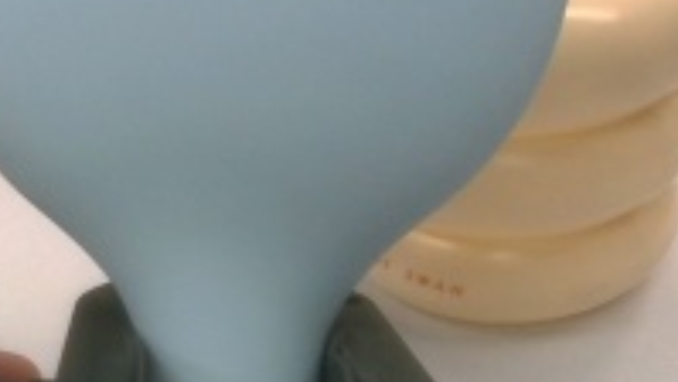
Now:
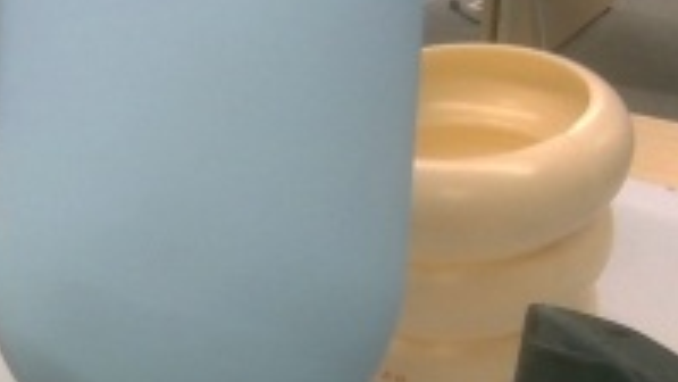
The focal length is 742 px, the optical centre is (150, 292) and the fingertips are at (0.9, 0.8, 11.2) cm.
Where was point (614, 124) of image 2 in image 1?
out of view
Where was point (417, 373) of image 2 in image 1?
[474, 283]
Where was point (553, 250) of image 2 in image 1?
[643, 118]
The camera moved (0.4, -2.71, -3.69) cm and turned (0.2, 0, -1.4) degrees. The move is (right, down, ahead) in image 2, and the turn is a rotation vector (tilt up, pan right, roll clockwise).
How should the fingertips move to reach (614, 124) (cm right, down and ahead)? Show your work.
Match in image 1: out of view, so can't triangulate
Estimated depth ≈ 21.2 cm
Right of the camera = (x − centre x) × depth ÷ focal length = (614 − 150) × 21.2 ÷ 742 = 13.3 cm
Down from the camera = (y − centre y) × depth ÷ focal length = (124 − 292) × 21.2 ÷ 742 = -4.8 cm
Offset = (right, down, depth) − fingertips = (13.3, -4.8, 21.2) − (0.9, 0.8, 11.2) = (12.4, -5.6, 10.0) cm
Between the fingers? no
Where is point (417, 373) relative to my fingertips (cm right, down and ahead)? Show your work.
Match in image 1: (474, 283)
Lens distortion: small
Corrected for the turn = (474, 283) rotated by (-0.2, 0, 1.4) degrees = (474, 294)
Shift in y = 294 − 373 = -79 px
Pixels from centre = 294 − 292 = 2 px
Depth = (focal length × move down − pixels from centre × move ahead) ÷ shift = (742 × (-2.71) − 2 × (-3.69)) ÷ (-79) = (-2010.82 − (-7.38)) ÷ (-79) = -2003.44 ÷ (-79) = 25.4 cm
Right of the camera = (x − centre x) × depth ÷ focal length = (417 − 150) × 25.4 ÷ 742 = 9.1 cm
Down from the camera = (y − centre y) × depth ÷ focal length = (373 − 292) × 25.4 ÷ 742 = 2.8 cm
Offset = (right, down, depth) − fingertips = (9.1, 2.8, 25.4) − (0.9, 0.8, 11.2) = (8.2, 2.0, 14.2) cm
Between the fingers? no
